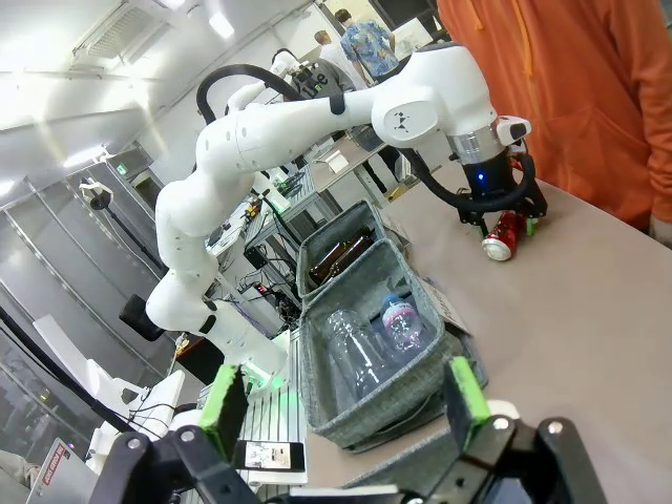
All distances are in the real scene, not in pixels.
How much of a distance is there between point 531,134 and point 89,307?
4108 mm

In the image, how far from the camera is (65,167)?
11.756 feet

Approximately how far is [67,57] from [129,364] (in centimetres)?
309.1

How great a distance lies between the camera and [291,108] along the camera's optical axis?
20.46 inches

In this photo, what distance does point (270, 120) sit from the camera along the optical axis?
0.518 metres

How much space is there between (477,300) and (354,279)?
0.718ft

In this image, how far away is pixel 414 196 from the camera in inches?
38.65

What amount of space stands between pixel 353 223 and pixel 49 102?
3.176 metres

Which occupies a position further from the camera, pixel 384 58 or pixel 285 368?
pixel 384 58

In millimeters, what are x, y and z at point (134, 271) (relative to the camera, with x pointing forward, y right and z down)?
(4338, -2561, 115)

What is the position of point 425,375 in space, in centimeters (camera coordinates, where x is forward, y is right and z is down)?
(40.7, 10.0, 12.8)

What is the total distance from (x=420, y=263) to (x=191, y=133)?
17.383 ft

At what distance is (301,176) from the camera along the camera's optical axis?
110.26 inches

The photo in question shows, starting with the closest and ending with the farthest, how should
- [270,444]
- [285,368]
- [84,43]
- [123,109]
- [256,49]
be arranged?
[270,444] → [285,368] → [84,43] → [123,109] → [256,49]

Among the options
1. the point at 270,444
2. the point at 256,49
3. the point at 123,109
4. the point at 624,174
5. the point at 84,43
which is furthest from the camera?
the point at 256,49

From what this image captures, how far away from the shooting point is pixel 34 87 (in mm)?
2013

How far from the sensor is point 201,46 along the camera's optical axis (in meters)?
3.796

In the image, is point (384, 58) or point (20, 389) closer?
point (20, 389)

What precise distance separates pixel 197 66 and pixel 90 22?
8.201 ft

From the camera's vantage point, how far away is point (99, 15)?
6.293ft

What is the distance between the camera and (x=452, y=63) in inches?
17.47

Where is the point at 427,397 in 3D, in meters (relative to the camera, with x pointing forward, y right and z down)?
(0.423, 0.108, 0.161)
